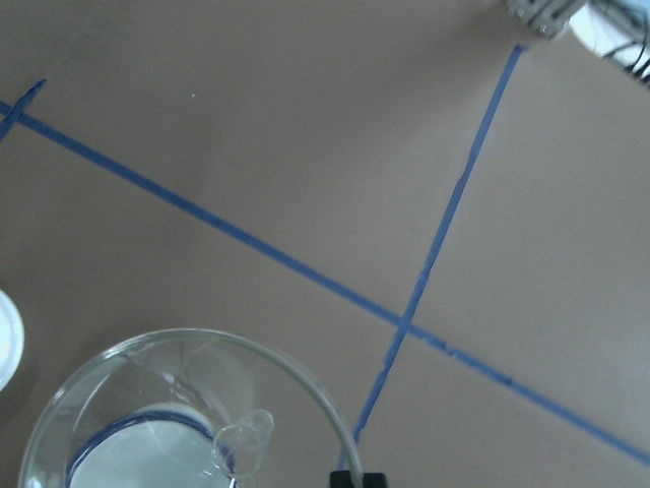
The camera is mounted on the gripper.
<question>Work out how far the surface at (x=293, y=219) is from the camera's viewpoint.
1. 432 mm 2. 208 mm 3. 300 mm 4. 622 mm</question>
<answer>1</answer>
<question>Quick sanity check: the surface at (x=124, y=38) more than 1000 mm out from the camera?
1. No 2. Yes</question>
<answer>1</answer>
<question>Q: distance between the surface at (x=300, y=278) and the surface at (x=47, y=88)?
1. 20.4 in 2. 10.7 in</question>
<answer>2</answer>
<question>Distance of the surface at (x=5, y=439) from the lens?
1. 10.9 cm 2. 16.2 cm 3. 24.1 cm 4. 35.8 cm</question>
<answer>4</answer>
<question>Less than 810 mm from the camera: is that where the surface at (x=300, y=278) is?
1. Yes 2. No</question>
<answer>1</answer>
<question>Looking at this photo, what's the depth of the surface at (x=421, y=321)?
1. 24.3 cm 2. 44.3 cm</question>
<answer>2</answer>
